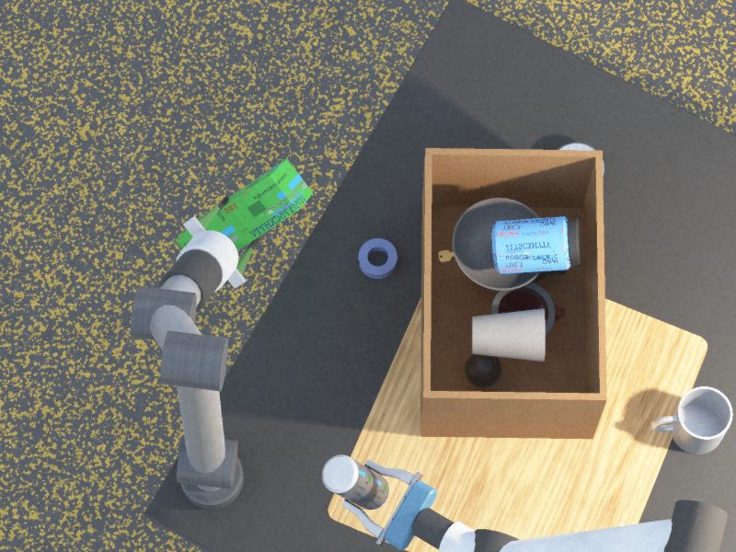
* **relative depth the surface at (166, 455) wrt the cup at (510, 335):** 1.01 meters
* **line length the can at (355, 482) to the box at (258, 206):** 0.47 meters
* **the mug at (698, 420) distance from lens:** 3.46 meters
* **the box at (258, 206) depth estimate:** 3.35 meters
